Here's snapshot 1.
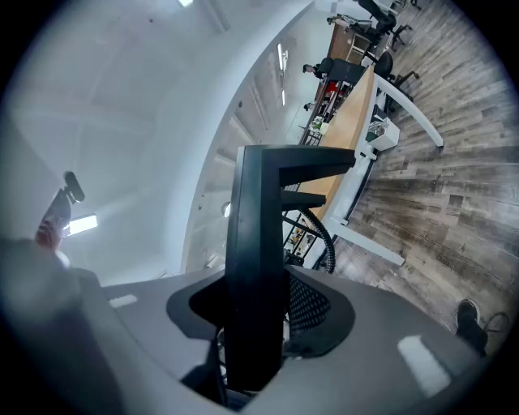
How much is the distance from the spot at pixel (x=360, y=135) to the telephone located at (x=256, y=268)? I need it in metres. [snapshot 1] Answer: about 0.70 meters
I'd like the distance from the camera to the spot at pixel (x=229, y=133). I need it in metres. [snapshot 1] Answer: about 4.42 meters
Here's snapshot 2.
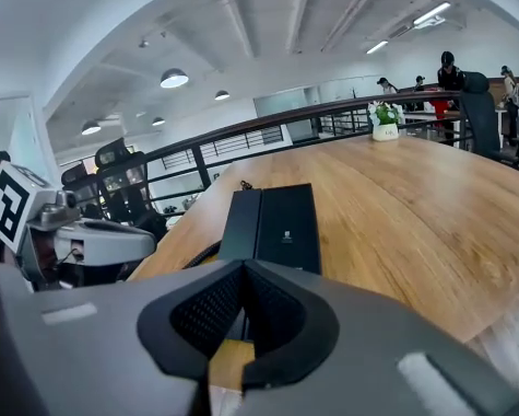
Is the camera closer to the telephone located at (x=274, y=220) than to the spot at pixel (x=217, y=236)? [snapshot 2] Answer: yes
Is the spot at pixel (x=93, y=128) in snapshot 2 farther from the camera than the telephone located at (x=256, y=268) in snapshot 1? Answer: yes
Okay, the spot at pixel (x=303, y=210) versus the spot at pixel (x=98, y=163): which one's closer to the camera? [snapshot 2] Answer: the spot at pixel (x=303, y=210)
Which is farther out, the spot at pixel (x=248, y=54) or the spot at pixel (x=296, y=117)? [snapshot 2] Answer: the spot at pixel (x=248, y=54)
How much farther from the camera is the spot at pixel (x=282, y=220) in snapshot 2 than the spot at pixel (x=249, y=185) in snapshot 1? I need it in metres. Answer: 0.10 meters
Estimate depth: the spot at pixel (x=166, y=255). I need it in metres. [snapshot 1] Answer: about 2.24 meters
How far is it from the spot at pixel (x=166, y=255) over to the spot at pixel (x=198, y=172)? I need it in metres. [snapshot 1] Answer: about 2.08 meters
